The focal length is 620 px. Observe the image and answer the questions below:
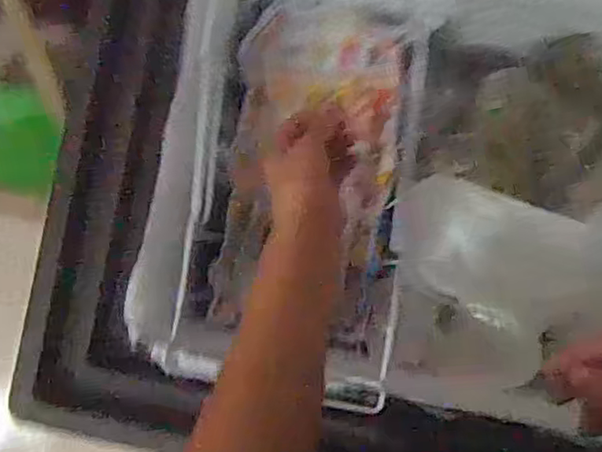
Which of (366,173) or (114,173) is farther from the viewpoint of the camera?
(366,173)

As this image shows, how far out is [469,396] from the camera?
53.7 centimetres

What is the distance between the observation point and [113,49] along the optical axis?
0.519 meters

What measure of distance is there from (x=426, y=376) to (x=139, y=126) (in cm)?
32.6

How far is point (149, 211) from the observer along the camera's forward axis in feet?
1.800

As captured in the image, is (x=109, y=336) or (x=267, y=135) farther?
(x=267, y=135)

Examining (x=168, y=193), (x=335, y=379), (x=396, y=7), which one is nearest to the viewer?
(x=335, y=379)

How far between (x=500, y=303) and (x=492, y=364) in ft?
0.174

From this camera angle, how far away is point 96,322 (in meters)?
0.525

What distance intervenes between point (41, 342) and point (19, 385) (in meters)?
0.036

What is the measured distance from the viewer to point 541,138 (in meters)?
0.676

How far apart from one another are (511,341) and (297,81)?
0.355 m

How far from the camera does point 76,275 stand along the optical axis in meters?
0.514

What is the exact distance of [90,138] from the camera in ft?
1.697

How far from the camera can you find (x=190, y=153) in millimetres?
565

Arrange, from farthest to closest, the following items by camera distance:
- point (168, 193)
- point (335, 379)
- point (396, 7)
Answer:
point (396, 7)
point (168, 193)
point (335, 379)

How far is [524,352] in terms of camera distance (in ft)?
1.813

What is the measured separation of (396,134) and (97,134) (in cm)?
33.1

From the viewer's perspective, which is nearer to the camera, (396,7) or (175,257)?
(175,257)

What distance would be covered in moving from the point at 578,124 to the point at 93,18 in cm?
49.4

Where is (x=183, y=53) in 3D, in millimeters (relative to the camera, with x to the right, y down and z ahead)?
(-106, -156, 548)

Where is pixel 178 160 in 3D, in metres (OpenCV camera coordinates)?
(-0.112, -0.061, 0.560)

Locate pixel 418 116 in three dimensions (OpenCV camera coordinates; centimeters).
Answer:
(12.9, -12.3, 68.9)
